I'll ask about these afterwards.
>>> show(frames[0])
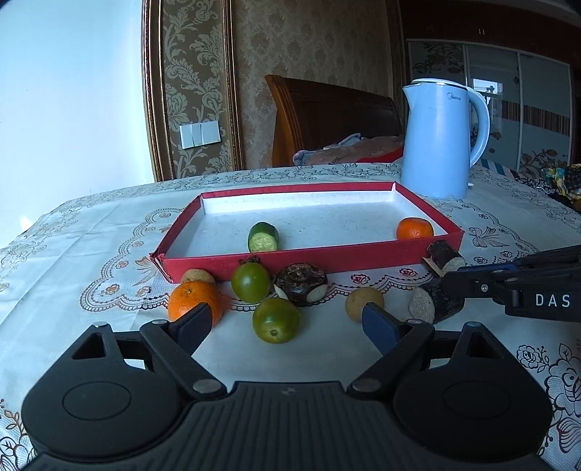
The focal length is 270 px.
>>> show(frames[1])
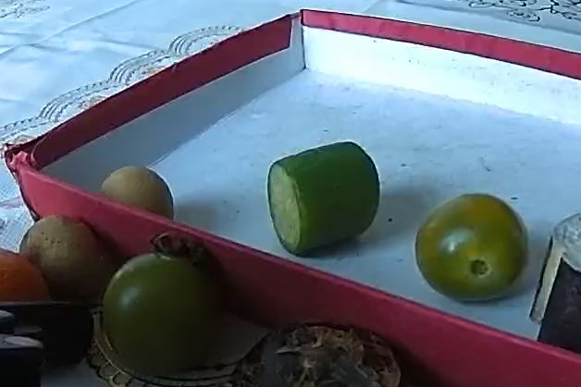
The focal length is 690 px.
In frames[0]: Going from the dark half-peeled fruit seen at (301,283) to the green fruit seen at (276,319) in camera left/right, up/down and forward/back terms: 18 mm to the left, 19 mm down and 39 mm back.
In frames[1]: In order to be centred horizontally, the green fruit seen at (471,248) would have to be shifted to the left.
